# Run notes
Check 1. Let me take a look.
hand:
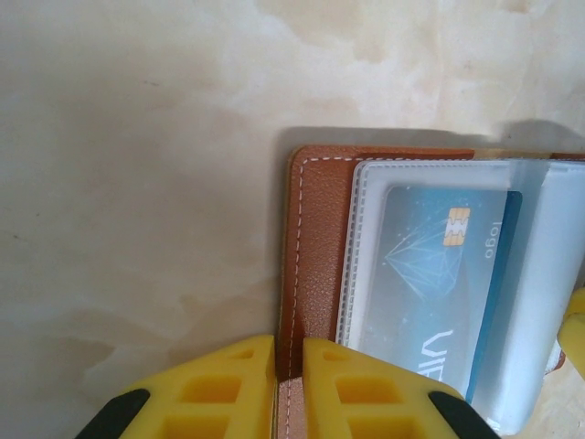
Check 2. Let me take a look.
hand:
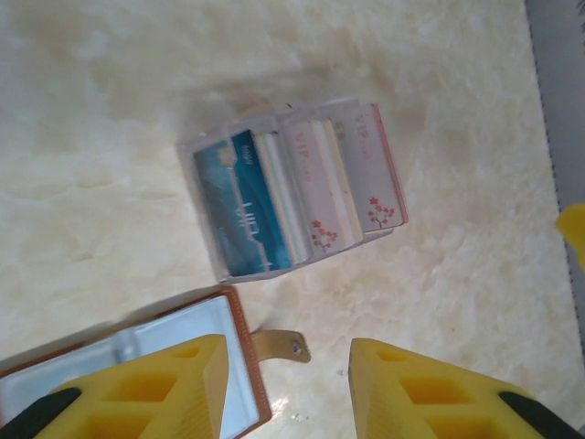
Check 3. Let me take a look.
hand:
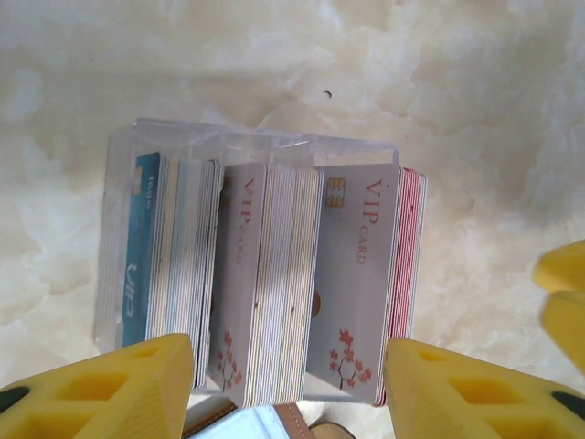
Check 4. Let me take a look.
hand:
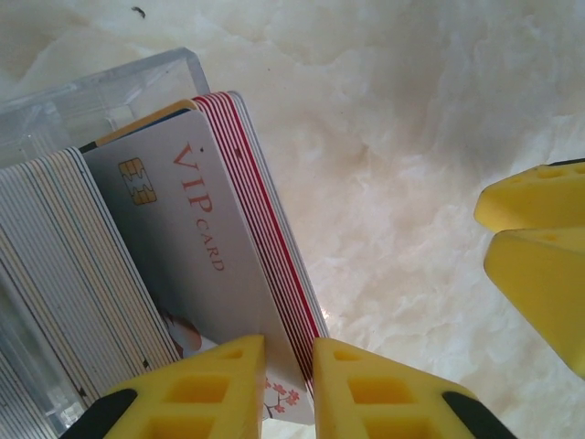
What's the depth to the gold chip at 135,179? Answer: 83mm.
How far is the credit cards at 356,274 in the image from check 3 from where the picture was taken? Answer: 135mm.
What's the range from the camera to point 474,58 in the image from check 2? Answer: 455mm.
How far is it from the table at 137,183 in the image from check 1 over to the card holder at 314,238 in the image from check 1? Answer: 41mm.
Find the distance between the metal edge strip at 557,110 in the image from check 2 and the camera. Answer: 569mm.
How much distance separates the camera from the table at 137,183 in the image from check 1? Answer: 69mm.
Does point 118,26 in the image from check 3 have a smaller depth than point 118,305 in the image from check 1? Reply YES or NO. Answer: NO.
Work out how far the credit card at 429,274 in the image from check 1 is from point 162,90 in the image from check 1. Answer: 82mm.
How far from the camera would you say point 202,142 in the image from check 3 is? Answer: 182mm.
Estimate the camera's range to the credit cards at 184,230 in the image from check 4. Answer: 82mm.
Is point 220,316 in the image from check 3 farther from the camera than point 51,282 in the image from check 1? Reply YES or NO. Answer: YES.
